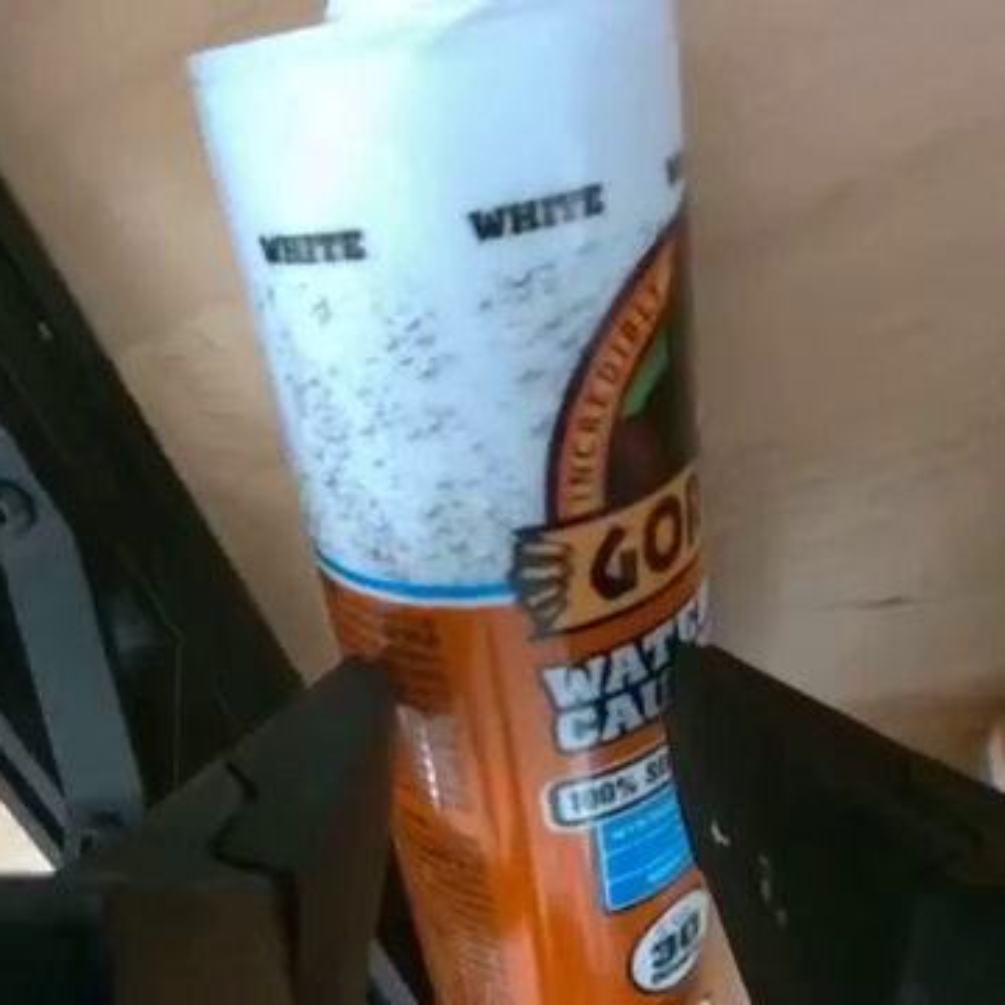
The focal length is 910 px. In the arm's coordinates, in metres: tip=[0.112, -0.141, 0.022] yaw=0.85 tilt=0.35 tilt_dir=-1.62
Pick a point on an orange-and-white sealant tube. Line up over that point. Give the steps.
Orange-and-white sealant tube: at (501, 531)
Going straight down, the gripper lands at: (523, 669)
Gap right in the image ≈ -0.003 m
Gap up in the image ≈ 0.019 m
Image right, in the arm's axes = (cos(yaw), sin(yaw)) = (cos(0.85), sin(0.85)) = (0.660, 0.751)
Image up, in the arm's axes = (-sin(yaw), cos(yaw)) = (-0.751, 0.660)
Move = gap right · image right + gap up · image up = -0.003 · (0.660, 0.751) + 0.019 · (-0.751, 0.660) = (-0.016, 0.010) m
Target = tip + move = (0.112, -0.141) + (-0.016, 0.010) = (0.096, -0.131) m
Length of the move = √((-0.016)² + 0.010²) = 0.019 m
Already lined up (within 0.02 m)? 0.019 < 0.02, so yes
